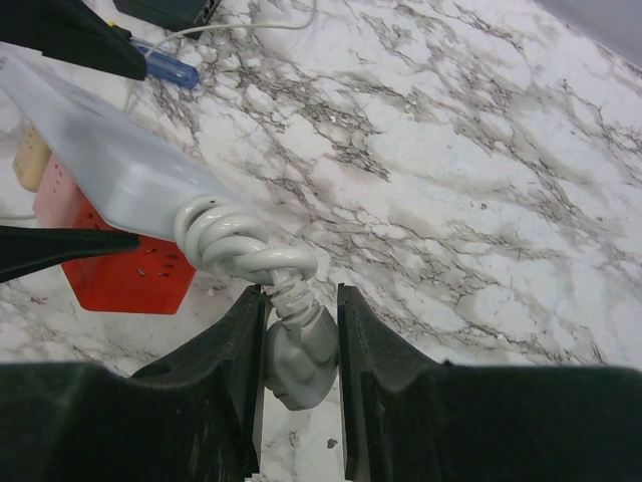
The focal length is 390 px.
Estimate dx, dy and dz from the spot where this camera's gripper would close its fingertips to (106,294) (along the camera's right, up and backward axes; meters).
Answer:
(-0.115, -0.009, -0.068)

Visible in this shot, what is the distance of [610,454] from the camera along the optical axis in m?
0.029

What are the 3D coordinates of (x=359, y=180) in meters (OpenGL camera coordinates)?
(0.037, 0.066, -0.410)

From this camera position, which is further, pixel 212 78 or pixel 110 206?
pixel 212 78

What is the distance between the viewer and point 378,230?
1.301ft

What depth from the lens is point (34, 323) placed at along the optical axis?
1.136ft

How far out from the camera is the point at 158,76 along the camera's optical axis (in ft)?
1.377

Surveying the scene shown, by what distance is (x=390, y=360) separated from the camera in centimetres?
7.7

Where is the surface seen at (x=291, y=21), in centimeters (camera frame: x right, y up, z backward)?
(-3.9, 26.2, -46.0)

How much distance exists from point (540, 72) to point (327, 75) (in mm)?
259

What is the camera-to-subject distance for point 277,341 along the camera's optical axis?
0.422 ft

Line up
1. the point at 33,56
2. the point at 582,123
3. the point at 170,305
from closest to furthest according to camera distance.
the point at 170,305 → the point at 33,56 → the point at 582,123

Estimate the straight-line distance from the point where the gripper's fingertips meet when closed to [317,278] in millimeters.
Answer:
230

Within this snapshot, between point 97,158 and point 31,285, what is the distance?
0.834ft

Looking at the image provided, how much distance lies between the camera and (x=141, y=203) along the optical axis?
0.169 m

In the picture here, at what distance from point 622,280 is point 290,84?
0.410 meters

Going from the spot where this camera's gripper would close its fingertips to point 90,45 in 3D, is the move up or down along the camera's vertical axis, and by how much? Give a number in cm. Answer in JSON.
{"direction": "up", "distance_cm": 11.1}

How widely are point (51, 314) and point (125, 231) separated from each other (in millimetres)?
237

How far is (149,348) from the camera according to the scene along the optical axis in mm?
348

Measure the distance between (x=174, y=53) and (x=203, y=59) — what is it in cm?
3.3

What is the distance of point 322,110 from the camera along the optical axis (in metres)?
0.430

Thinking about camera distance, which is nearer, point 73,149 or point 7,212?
point 73,149

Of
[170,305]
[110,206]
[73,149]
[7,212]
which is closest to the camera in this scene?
[110,206]

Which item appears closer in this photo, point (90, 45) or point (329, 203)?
point (90, 45)

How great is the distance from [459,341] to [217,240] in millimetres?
300

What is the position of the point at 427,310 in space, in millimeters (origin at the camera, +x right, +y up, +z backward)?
(100, -64, -378)

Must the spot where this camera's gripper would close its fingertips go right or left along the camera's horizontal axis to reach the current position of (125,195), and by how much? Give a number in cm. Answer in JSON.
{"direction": "left", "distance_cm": 7.8}
